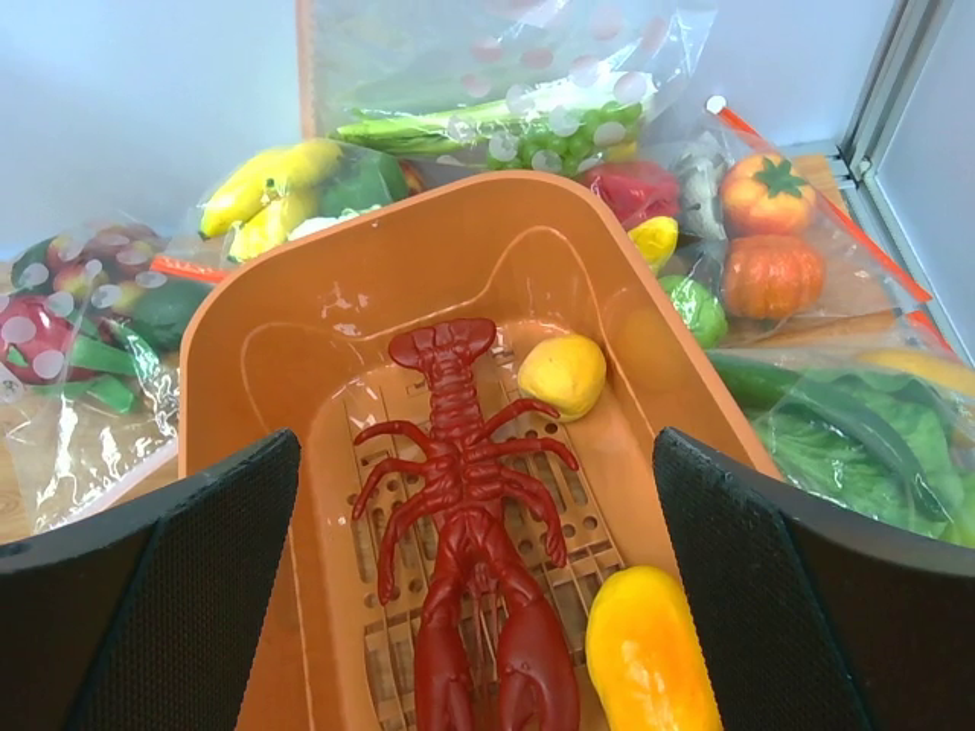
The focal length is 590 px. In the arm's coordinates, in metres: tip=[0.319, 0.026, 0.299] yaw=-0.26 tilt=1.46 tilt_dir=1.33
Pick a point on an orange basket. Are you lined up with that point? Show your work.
Orange basket: pixel (229, 351)
Spot straight below the gripper: (558, 621)
Offset right in the image ≈ -0.195 m
Offset up in the image ≈ 0.154 m
Image right, in the arm's axes = (cos(yaw), sin(yaw)) = (cos(-0.26), sin(-0.26)) = (0.966, -0.257)
Image up, in the arm's axes = (-sin(yaw), cos(yaw)) = (0.257, 0.966)
Move = offset right * image right + offset up * image up = -0.195 * (0.966, -0.257) + 0.154 * (0.257, 0.966) = (-0.149, 0.199) m
Goal = tip + move = (0.319, 0.026) + (-0.149, 0.199) = (0.170, 0.225) m
Length of the move = sqrt((-0.149)^2 + 0.199^2) = 0.249 m
Lined up (within 0.02 m)? 0.249 >= 0.02, so no
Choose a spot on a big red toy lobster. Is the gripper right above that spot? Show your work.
Big red toy lobster: pixel (465, 503)
Spot straight below the gripper: (558, 621)
Offset right in the image ≈ -0.054 m
Offset up in the image ≈ 0.071 m
Image right, in the arm's axes = (cos(yaw), sin(yaw)) = (cos(-0.26), sin(-0.26)) = (0.966, -0.257)
Image up, in the arm's axes = (-sin(yaw), cos(yaw)) = (0.257, 0.966)
Move = offset right * image right + offset up * image up = -0.054 * (0.966, -0.257) + 0.071 * (0.257, 0.966) = (-0.034, 0.082) m
Goal = tip + move = (0.319, 0.026) + (-0.034, 0.082) = (0.285, 0.108) m
Length of the move = sqrt((-0.034)^2 + 0.082^2) = 0.089 m
Lined up (within 0.02 m)? 0.089 >= 0.02, so no
